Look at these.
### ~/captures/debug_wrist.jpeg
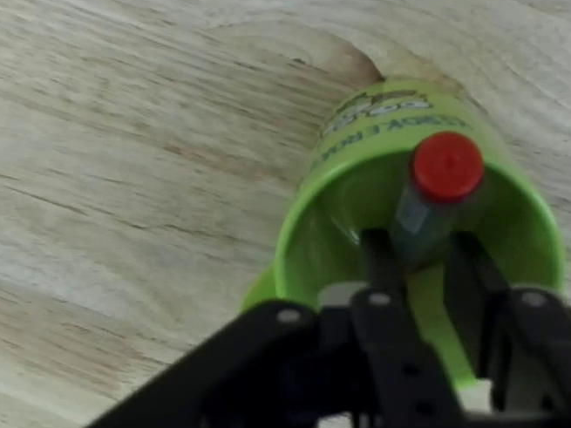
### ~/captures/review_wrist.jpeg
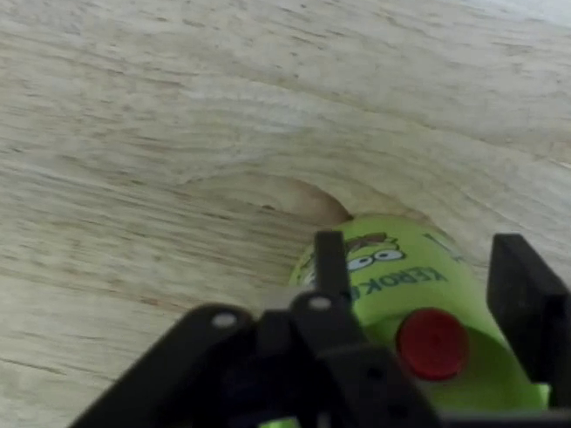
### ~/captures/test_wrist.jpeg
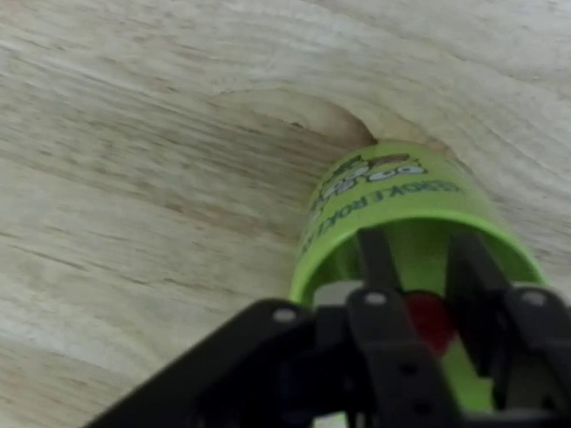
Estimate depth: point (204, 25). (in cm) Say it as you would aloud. Twenty-seven centimetres.
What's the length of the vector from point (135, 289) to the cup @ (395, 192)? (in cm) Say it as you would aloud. Sixteen centimetres.
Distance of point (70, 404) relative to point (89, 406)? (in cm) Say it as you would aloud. One centimetre.
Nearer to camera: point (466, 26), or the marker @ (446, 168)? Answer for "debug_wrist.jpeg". The marker @ (446, 168).
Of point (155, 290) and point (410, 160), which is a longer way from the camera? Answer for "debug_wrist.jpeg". Point (155, 290).
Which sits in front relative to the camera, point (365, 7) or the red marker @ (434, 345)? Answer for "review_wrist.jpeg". The red marker @ (434, 345).
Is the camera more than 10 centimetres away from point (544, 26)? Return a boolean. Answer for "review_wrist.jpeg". True
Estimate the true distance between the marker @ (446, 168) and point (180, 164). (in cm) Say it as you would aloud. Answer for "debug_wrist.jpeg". Sixteen centimetres.
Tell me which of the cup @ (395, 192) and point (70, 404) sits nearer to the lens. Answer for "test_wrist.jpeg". The cup @ (395, 192).
